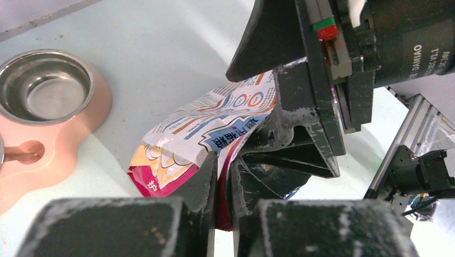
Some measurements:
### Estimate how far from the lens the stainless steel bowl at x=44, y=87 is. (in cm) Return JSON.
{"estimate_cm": 38.8}

